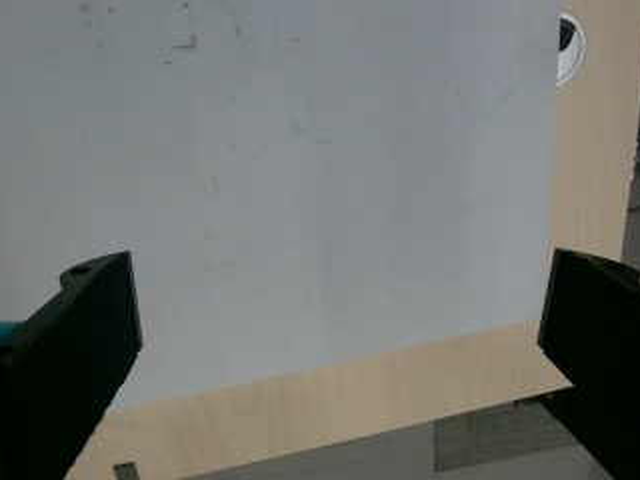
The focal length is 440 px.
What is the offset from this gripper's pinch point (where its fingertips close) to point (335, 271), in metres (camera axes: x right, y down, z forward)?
(0.010, 0.019, 0.243)

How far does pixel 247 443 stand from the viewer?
0.42 metres

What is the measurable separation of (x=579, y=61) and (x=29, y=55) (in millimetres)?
400

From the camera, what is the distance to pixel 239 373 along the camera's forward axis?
1.225 ft

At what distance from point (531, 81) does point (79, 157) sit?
0.33 meters

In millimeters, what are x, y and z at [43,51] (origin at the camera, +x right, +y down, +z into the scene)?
(-173, -118, 259)

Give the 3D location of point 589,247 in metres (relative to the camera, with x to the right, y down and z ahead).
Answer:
(0.250, 0.007, 0.422)

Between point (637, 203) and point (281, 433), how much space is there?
1.19 metres

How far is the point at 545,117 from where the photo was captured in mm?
346

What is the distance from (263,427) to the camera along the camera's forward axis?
0.42 meters

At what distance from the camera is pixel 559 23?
323 mm

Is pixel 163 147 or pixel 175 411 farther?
pixel 175 411

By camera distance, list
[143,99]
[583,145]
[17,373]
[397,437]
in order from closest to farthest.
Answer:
[17,373] → [143,99] → [583,145] → [397,437]

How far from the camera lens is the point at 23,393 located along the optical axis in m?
0.06

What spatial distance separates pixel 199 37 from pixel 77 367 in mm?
256

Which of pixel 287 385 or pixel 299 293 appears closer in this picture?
pixel 299 293

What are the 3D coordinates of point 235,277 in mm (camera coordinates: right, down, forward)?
(-67, 29, 339)

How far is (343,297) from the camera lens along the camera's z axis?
0.37m

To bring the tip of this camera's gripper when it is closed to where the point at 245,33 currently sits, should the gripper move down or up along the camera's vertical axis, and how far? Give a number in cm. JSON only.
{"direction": "up", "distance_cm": 14.1}

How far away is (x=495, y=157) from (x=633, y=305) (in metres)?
0.29

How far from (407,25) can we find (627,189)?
10.41 inches

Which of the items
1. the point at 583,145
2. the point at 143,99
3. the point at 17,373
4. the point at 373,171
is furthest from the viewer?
the point at 583,145

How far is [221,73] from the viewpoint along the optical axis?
28.5 cm

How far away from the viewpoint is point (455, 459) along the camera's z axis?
148.9cm

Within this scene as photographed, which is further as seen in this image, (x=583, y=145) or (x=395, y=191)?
(x=583, y=145)

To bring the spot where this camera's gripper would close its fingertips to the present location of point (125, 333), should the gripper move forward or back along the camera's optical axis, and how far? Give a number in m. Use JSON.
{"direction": "back", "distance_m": 0.021}

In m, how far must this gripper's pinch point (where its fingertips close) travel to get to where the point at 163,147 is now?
0.22
